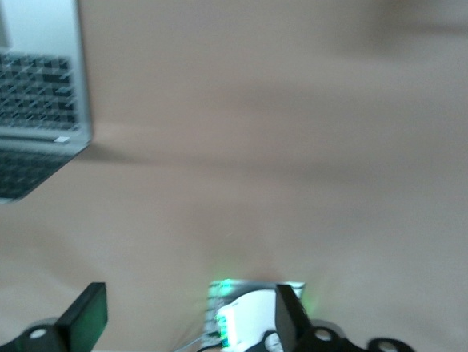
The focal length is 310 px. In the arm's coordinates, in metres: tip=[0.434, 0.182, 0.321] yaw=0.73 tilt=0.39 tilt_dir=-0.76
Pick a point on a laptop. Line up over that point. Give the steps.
Laptop: pixel (24, 123)
Spot straight below the gripper: (195, 111)
Gap right in the image ≈ -0.245 m
Gap up in the image ≈ -0.009 m
Image right, in the arm's axes = (cos(yaw), sin(yaw)) = (cos(0.73), sin(0.73)) = (0.745, 0.667)
Image up, in the arm's axes = (-sin(yaw), cos(yaw)) = (-0.667, 0.745)
Move = gap right × image right + gap up × image up = -0.245 × (0.745, 0.667) + (-0.009) × (-0.667, 0.745) = (-0.177, -0.170) m
Target = tip + move = (0.434, 0.182) + (-0.177, -0.170) = (0.257, 0.012) m
Distance to move = √((-0.177)² + (-0.170)²) = 0.245 m
Lined up before moving (within 0.02 m)? 0.245 ≥ 0.02, so no
